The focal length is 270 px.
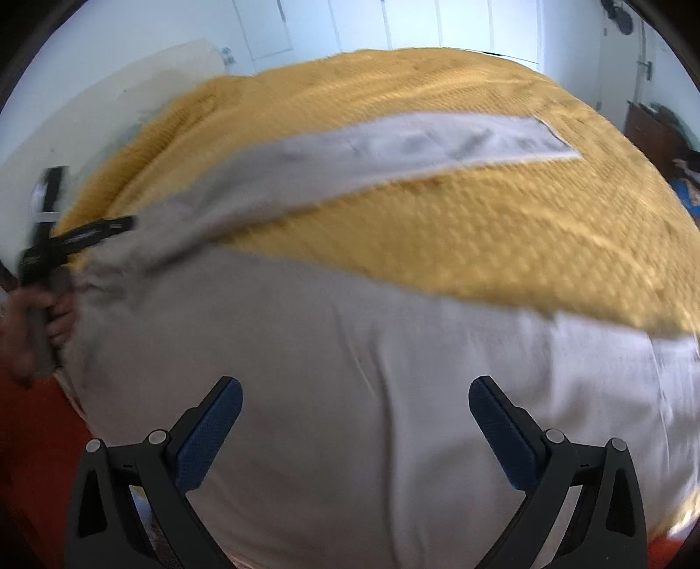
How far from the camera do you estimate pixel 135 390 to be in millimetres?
183

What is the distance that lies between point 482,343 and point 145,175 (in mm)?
836

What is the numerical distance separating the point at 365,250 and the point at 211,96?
4.093 ft

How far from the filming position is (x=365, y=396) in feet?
0.484

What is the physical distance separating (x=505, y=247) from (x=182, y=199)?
50.1 centimetres

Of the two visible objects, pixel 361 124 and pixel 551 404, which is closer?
pixel 551 404

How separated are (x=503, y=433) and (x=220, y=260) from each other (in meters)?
0.276

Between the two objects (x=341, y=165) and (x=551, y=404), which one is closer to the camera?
(x=551, y=404)

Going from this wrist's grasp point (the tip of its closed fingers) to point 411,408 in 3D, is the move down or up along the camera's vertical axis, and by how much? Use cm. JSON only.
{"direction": "down", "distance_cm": 2.6}

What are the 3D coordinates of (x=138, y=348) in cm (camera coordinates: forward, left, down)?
(21.0, 22.2, 5.4)

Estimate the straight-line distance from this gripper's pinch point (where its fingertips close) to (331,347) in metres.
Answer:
0.043

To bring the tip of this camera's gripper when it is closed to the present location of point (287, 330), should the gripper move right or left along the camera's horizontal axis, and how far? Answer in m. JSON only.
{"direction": "left", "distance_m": 0.046}

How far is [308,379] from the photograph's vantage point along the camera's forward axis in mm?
160

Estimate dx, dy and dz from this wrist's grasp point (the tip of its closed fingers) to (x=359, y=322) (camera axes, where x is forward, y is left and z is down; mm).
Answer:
(47, -4, -20)

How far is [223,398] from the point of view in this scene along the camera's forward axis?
0.086 meters

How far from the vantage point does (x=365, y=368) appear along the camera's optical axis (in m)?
0.158

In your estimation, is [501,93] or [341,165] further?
[501,93]

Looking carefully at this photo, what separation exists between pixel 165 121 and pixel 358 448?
3.597 ft

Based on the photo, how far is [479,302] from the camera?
0.588ft

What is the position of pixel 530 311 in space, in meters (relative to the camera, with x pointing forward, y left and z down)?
(0.165, -0.131, 0.011)

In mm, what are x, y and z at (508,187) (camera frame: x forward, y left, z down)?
(249, -177, -125)

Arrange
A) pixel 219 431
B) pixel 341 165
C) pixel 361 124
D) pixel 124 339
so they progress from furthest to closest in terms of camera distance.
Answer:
pixel 361 124 > pixel 341 165 > pixel 124 339 > pixel 219 431

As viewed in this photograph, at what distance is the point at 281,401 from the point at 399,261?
5.56 inches

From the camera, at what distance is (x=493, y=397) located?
0.078 m

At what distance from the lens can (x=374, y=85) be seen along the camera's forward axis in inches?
21.30

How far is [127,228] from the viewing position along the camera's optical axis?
227mm

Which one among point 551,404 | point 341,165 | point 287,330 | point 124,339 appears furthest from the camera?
point 341,165
